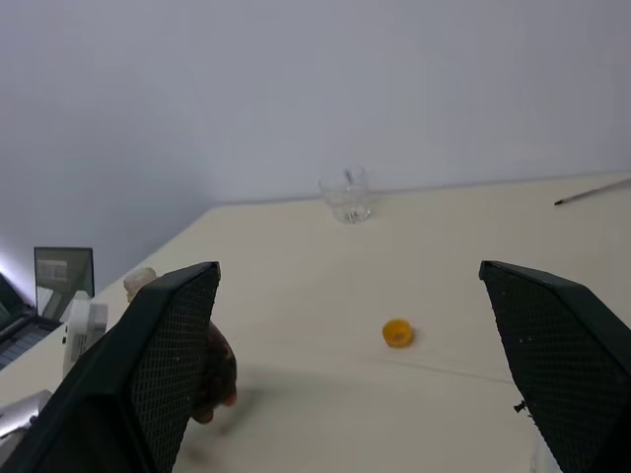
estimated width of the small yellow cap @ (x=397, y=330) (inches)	1.2
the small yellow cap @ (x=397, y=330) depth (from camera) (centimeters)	40.2
